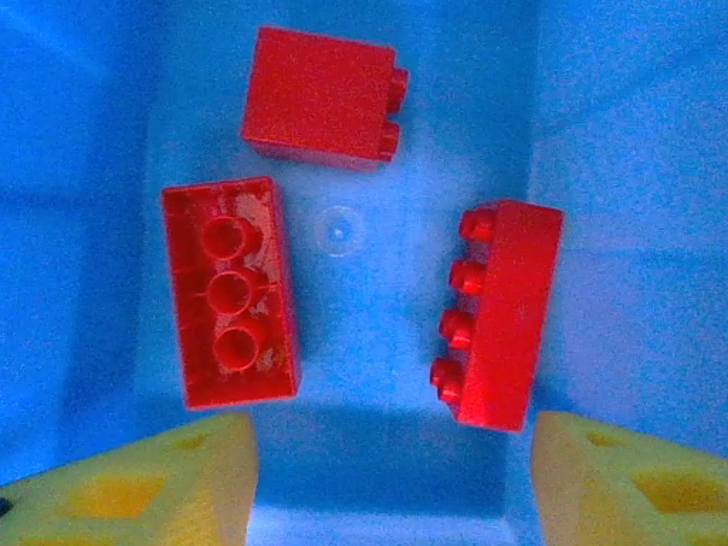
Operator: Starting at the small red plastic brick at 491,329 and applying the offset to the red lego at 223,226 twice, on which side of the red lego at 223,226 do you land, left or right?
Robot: left
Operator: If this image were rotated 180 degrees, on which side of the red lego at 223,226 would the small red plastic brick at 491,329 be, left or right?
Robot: left
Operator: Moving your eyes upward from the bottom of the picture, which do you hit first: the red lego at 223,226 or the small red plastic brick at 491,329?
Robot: the small red plastic brick
